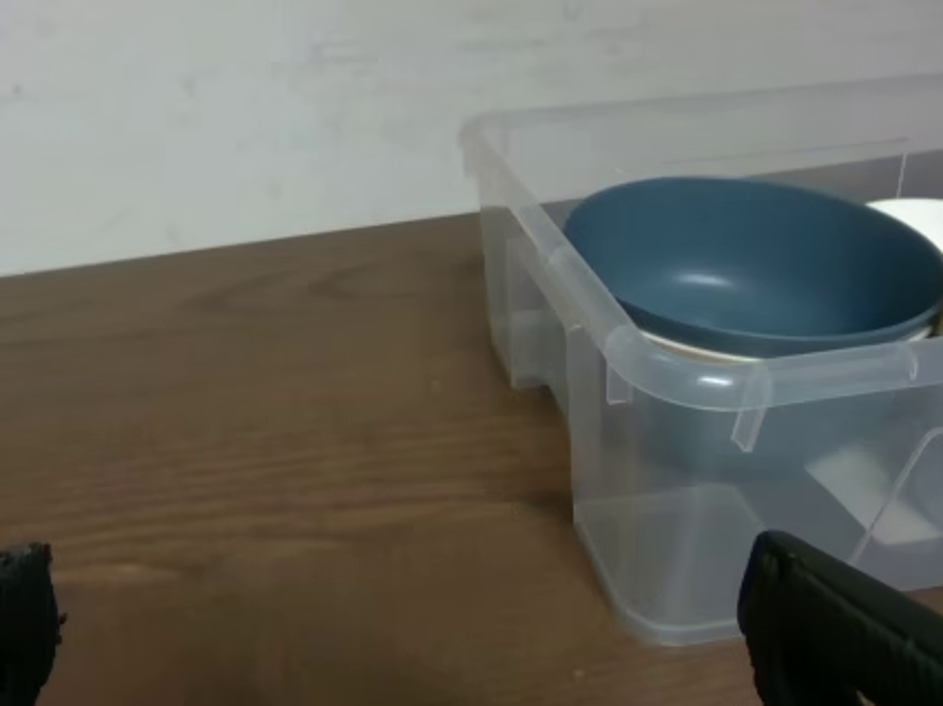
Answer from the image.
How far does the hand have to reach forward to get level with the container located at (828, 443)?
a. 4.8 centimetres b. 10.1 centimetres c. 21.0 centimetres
b. 10.1 centimetres
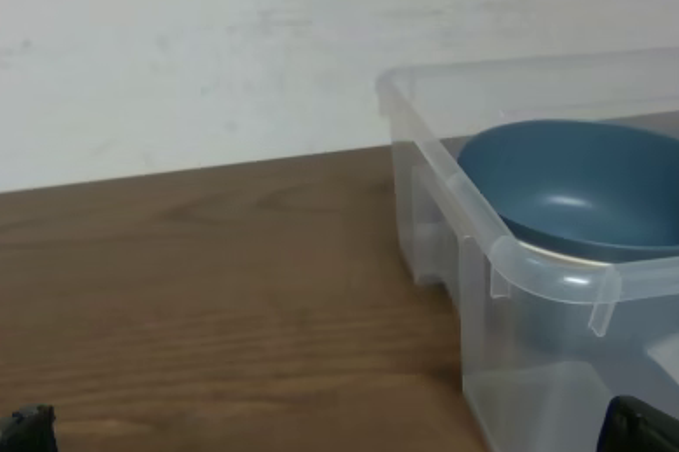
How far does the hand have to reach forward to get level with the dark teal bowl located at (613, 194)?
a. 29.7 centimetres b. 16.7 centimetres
a. 29.7 centimetres
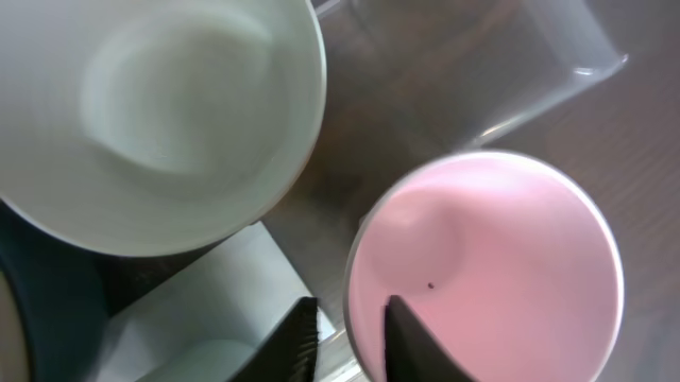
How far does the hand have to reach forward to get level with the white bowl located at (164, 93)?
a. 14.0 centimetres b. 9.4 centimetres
b. 9.4 centimetres
